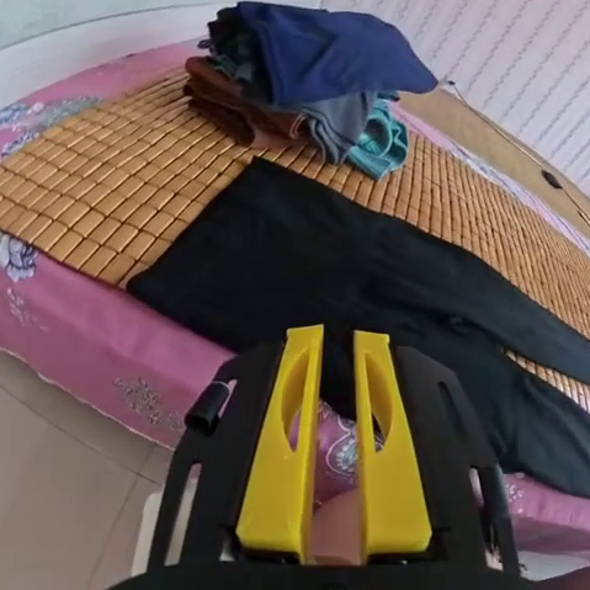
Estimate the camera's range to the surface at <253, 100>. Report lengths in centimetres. 66.2 cm
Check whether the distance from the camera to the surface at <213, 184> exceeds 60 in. nope
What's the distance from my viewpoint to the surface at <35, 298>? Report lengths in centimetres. 45.2 cm
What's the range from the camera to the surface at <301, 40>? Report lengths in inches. 23.9 in
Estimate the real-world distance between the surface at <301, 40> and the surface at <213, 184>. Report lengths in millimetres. 346 mm
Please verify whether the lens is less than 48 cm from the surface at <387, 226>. nope
